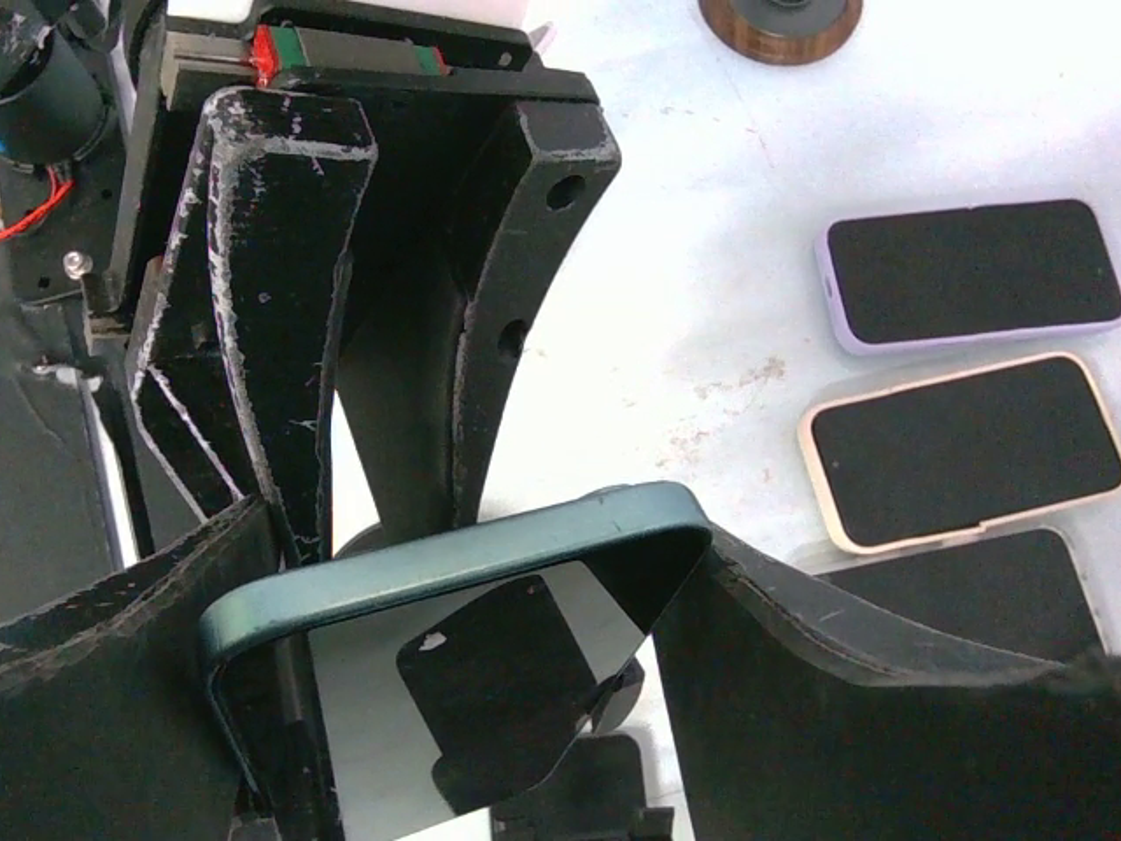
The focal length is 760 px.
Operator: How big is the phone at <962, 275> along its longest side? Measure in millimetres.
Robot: 153
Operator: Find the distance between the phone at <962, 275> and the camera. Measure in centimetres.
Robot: 38.6
